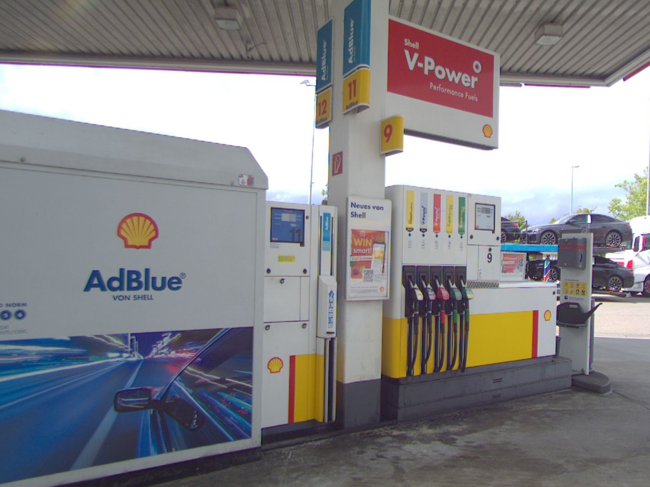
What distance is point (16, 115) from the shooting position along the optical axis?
3.03m

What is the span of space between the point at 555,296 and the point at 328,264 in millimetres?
3541

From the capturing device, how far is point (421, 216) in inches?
178

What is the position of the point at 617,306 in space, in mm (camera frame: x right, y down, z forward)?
(10515, 2174, 16388)

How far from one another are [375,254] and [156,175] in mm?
1920

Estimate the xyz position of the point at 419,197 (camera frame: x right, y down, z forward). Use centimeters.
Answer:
(90, -41, 452)

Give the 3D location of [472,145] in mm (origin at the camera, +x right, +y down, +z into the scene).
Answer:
(1621, -1035, 5196)

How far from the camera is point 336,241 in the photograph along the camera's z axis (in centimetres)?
435

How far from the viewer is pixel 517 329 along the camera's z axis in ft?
16.9

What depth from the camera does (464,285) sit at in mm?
4752

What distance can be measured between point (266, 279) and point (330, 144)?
4.47ft

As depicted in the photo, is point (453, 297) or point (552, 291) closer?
point (453, 297)

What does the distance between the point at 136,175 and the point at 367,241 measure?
193 cm

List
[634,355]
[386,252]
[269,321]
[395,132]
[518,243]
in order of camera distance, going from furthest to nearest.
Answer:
[518,243], [634,355], [386,252], [395,132], [269,321]

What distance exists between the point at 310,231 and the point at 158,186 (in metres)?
1.21

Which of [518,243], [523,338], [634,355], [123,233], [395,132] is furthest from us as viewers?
[518,243]

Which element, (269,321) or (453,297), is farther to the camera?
(453,297)

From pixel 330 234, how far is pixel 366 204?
0.41 m

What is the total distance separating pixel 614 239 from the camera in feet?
64.5

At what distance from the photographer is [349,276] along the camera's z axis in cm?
417

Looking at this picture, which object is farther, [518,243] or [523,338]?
[518,243]

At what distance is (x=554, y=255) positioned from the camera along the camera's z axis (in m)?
6.03

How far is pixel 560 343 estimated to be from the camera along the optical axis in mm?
6065
